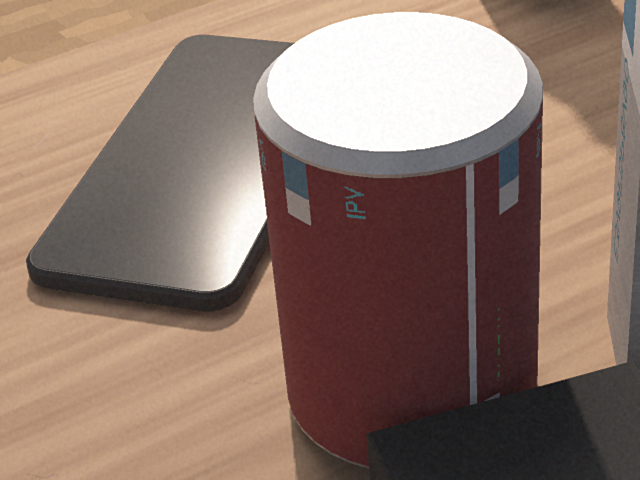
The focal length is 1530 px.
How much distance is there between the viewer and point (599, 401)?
1.336 feet

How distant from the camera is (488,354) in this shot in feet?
1.334

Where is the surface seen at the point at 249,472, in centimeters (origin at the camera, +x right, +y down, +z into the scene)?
(-2.0, 6.6, 43.6)

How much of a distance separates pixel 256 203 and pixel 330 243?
14.4 cm

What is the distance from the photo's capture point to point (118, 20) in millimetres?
2331

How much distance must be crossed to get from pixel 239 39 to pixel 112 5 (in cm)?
180.3

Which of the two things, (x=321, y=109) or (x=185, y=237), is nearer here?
(x=321, y=109)

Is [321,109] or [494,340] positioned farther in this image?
[494,340]

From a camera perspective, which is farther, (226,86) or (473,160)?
(226,86)

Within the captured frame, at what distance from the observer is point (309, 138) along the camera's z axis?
37.1cm

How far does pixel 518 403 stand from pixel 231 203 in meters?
0.154

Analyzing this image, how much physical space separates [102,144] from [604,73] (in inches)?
7.61

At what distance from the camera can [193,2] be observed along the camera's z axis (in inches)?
92.84

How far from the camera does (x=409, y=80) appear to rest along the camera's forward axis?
38.8cm

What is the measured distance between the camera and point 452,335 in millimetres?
396

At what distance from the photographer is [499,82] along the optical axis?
38.4 centimetres

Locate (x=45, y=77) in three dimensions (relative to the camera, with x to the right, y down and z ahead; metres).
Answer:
(-0.110, -0.065, 0.616)
